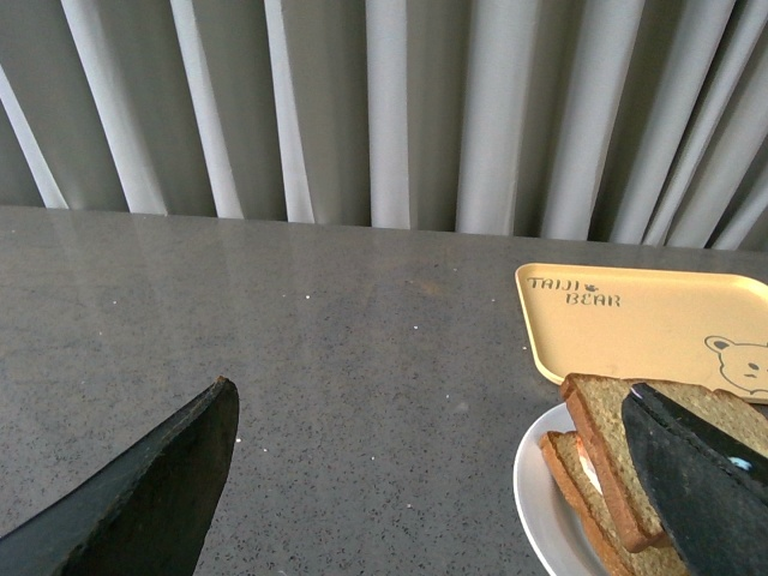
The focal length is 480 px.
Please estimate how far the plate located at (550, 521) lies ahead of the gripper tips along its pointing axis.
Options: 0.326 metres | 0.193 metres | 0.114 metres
0.114 metres
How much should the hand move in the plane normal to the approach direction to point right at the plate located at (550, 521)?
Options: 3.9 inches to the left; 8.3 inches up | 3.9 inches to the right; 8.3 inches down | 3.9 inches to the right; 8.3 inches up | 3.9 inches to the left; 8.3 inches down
3.9 inches to the right; 8.3 inches down
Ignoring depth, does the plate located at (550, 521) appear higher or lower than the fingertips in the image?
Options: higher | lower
lower
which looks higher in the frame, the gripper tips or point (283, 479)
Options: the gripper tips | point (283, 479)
the gripper tips
